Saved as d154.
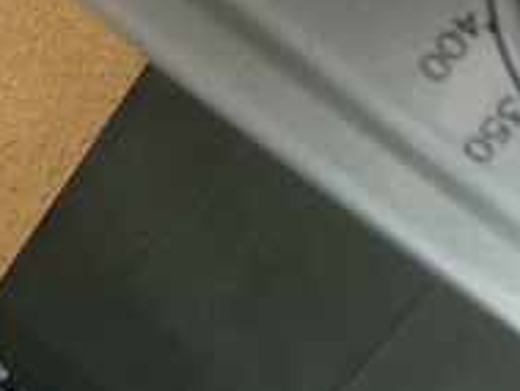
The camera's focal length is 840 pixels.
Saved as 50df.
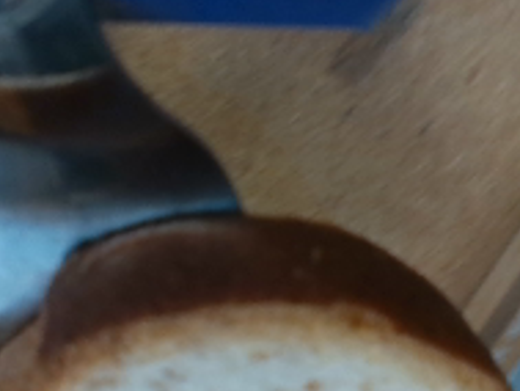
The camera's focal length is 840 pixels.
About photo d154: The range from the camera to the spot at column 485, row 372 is 41.4 cm.
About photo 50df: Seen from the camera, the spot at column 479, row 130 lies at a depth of 26.3 cm.
